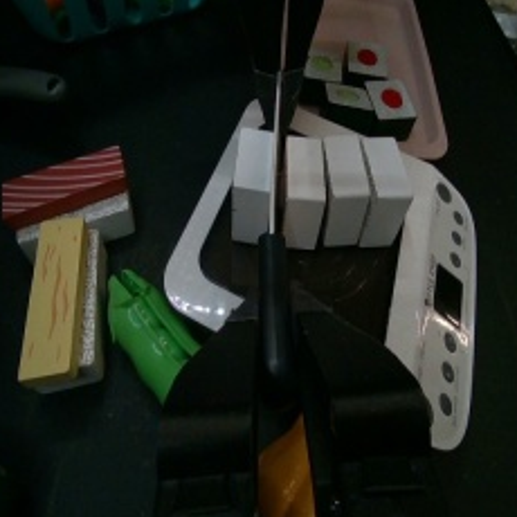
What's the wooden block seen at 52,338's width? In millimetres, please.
25 mm

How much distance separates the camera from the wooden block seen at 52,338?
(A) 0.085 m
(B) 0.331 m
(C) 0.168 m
C

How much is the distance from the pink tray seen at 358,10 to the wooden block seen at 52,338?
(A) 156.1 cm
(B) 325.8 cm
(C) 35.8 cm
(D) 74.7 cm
C

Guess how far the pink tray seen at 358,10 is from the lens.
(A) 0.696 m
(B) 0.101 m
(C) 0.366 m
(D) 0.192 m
C

